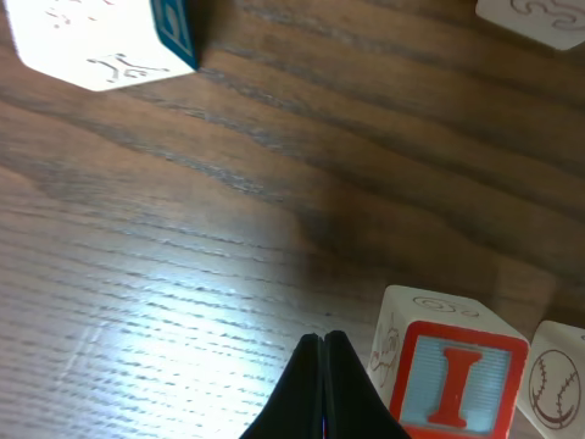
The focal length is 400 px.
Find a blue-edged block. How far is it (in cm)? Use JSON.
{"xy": [102, 44], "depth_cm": 8.5}
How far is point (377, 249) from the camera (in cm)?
12.0
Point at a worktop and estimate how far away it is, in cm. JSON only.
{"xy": [176, 255], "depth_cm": 12.0}
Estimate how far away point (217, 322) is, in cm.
12.2
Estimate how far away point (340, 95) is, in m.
0.115
